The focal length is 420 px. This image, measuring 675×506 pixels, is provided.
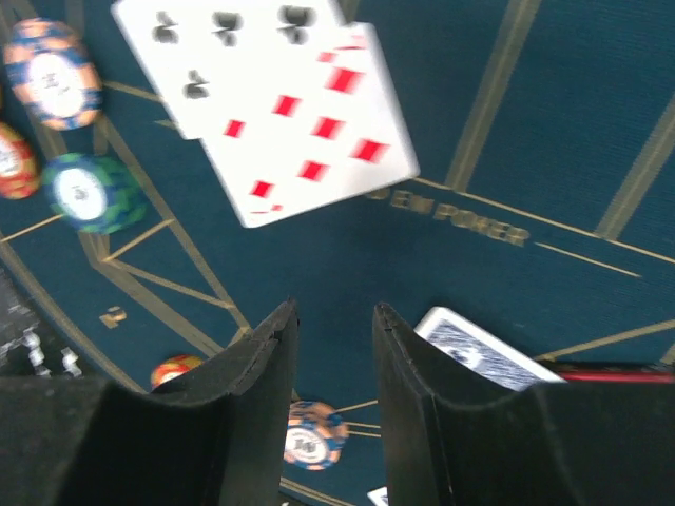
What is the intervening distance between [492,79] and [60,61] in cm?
18.7

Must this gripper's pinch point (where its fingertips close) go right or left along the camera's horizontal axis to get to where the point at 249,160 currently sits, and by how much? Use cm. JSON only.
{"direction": "left", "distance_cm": 4.0}

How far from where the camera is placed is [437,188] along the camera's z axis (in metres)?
0.176

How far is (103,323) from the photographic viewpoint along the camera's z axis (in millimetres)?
270

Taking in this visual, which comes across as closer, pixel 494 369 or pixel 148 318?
pixel 494 369

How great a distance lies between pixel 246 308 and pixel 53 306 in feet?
0.487

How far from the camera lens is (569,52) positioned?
0.144 m

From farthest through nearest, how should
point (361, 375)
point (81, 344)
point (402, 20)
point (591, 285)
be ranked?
point (81, 344)
point (361, 375)
point (591, 285)
point (402, 20)

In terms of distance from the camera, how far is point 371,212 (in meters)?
0.189

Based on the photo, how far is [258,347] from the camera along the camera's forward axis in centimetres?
10.0

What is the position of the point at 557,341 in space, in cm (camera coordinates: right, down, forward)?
(10.1, 3.9, 19.0)

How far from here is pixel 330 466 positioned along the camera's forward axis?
0.269m

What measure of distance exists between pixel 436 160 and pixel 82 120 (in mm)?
166

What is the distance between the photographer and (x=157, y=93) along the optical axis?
0.193 meters

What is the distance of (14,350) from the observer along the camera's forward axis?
0.320 meters

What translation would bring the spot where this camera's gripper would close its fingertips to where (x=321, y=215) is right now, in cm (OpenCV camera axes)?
(-0.6, -3.9, 4.7)

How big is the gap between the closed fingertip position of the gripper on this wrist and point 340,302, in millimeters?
64

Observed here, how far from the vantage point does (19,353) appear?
32.0 centimetres

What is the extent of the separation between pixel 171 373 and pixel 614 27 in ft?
0.901

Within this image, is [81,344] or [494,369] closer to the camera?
[494,369]

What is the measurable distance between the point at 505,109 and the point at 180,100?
142mm

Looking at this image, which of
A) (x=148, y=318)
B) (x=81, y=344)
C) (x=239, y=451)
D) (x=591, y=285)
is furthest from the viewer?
(x=81, y=344)

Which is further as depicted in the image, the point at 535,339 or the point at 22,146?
the point at 22,146

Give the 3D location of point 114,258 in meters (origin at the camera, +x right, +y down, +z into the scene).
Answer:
(-0.133, 0.001, 0.244)

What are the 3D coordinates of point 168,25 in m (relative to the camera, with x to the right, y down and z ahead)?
(-0.074, -0.101, 0.178)

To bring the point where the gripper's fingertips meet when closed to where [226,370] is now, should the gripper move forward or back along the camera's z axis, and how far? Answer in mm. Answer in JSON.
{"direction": "back", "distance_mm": 65}

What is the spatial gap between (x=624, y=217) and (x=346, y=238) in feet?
0.377
